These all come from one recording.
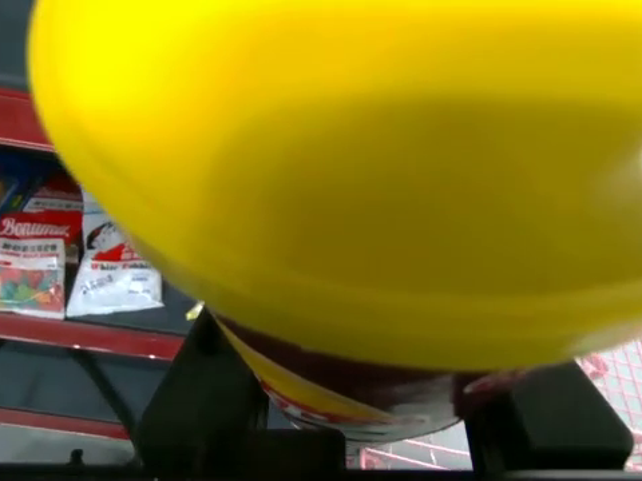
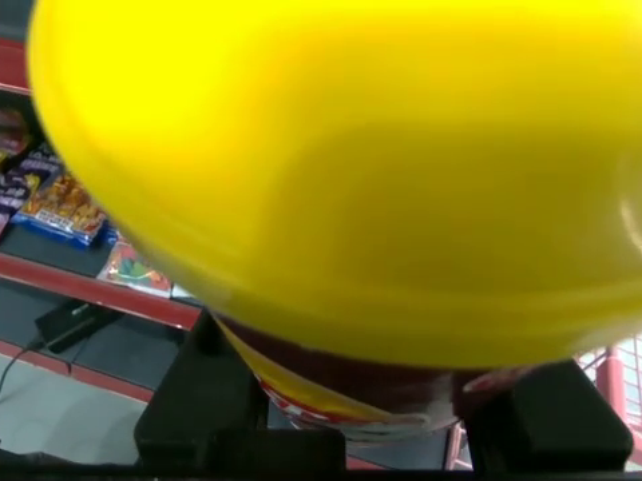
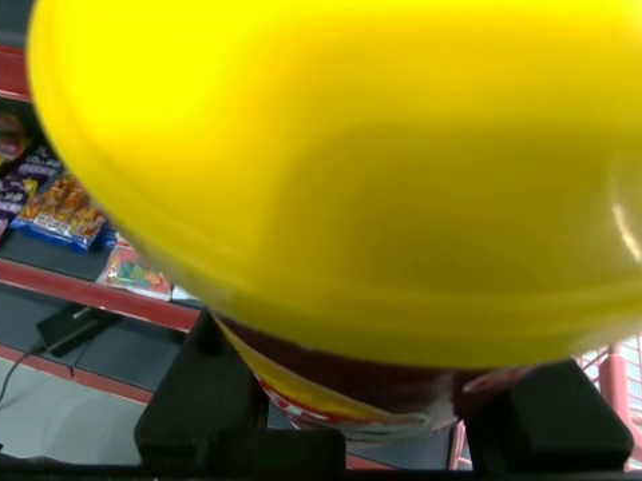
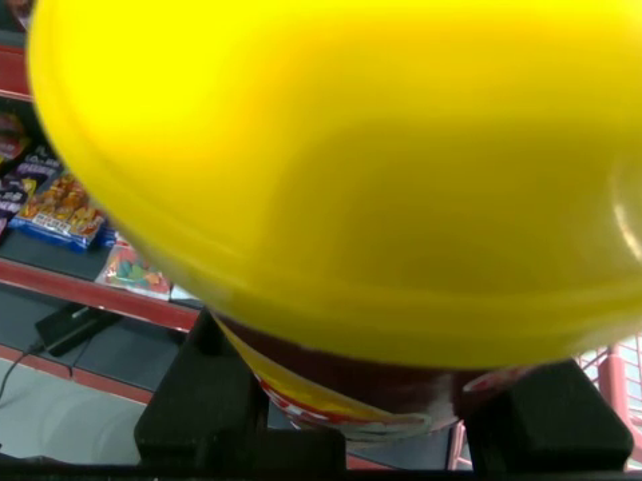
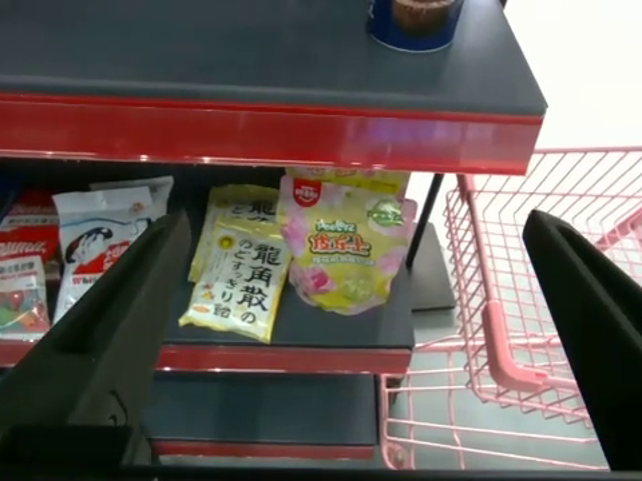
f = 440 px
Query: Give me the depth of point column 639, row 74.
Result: ~207.9 cm
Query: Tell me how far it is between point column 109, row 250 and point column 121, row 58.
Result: ~42.2 cm
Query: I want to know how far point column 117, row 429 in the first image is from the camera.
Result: ~95.5 cm
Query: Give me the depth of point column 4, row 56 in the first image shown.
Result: ~32.7 cm
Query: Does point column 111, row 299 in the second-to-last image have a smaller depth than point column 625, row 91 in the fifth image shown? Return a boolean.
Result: true
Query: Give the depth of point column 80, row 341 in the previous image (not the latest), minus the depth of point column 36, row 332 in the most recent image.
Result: 46.1 cm
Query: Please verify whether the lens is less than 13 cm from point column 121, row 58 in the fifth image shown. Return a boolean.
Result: false
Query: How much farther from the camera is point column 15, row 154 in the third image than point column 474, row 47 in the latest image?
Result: 55.3 cm
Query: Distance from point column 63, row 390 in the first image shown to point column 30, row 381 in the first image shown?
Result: ~7.9 cm
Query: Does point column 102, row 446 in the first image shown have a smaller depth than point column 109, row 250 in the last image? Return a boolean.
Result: false
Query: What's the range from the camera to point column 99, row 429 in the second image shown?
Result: ~101.9 cm
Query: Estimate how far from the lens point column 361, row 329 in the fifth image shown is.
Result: ~64.4 cm
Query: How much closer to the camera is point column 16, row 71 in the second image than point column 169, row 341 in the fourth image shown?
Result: 70.9 cm
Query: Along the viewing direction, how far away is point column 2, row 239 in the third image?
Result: ~75.8 cm
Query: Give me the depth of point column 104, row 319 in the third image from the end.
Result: ~108.5 cm
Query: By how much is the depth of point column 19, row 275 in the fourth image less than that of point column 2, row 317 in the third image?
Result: 34.5 cm
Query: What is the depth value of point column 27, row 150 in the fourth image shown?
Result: ~88.9 cm
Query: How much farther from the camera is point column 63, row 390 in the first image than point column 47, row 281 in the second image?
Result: 23.3 cm
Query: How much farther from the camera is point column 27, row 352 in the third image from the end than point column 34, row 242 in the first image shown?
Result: 36.9 cm
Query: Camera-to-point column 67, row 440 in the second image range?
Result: ~101.0 cm
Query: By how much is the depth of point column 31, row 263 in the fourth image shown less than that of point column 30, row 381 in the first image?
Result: 24.3 cm
